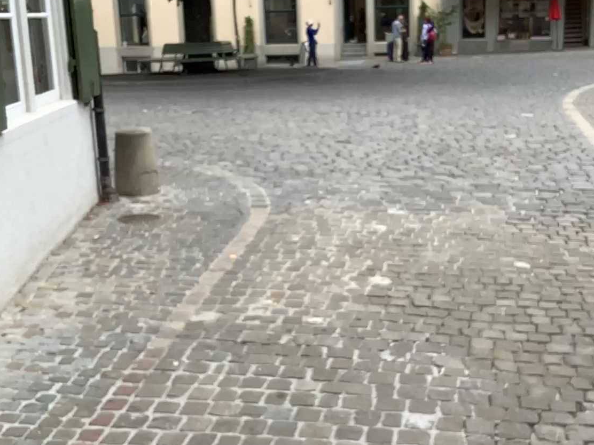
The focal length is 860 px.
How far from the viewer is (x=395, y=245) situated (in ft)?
16.3

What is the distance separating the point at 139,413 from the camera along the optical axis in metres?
3.10

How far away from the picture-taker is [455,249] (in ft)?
16.0

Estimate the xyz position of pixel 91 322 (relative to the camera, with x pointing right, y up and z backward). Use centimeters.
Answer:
(-93, -45, -393)

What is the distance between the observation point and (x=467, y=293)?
421 centimetres

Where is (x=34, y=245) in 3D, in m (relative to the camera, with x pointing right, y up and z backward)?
(-1.41, -0.13, -4.69)

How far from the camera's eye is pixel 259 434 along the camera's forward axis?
294 centimetres

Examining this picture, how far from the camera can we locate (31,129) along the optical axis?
4.78 meters

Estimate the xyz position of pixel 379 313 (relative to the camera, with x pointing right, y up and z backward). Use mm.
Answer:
(384, -424, -3991)

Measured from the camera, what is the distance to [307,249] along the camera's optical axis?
16.2ft

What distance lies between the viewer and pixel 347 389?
10.6ft

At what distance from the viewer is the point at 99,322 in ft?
12.9

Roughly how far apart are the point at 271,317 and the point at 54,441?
1.28m
